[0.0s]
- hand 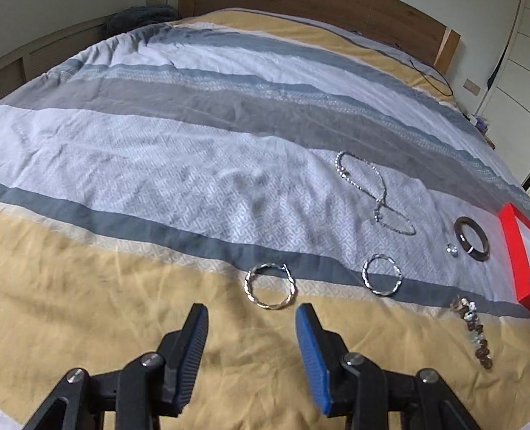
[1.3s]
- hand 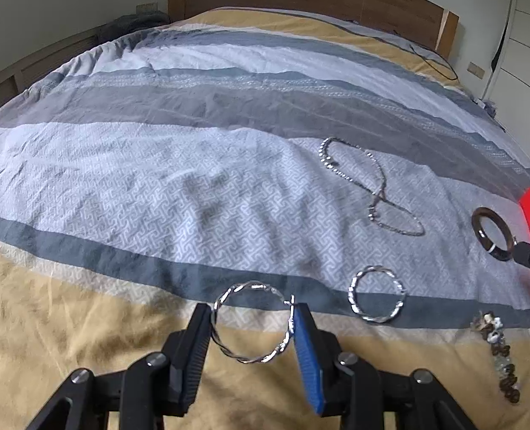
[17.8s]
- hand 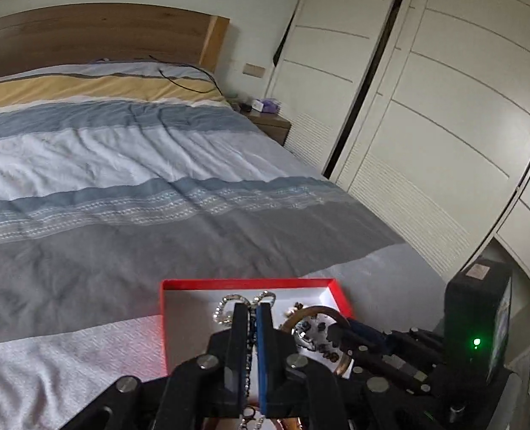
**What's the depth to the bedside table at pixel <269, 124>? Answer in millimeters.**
1594 mm.

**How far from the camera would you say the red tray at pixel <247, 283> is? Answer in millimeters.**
262 mm.

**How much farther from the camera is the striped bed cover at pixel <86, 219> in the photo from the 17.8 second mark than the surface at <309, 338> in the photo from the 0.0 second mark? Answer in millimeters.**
213 mm.

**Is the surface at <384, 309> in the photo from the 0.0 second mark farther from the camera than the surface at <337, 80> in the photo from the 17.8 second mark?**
No.

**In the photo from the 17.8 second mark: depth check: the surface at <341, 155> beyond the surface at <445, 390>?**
Yes.

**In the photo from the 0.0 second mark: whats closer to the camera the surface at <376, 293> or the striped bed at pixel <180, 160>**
The surface at <376, 293>.

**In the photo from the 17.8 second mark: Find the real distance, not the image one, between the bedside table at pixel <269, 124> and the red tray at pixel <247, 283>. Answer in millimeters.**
1482 mm.

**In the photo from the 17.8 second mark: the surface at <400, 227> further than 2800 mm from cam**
No.

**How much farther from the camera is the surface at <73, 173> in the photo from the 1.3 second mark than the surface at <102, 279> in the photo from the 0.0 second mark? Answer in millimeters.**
47 mm.

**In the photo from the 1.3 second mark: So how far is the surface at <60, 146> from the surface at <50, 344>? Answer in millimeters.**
246 mm.

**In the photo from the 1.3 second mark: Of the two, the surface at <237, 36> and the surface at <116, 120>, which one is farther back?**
The surface at <237, 36>.

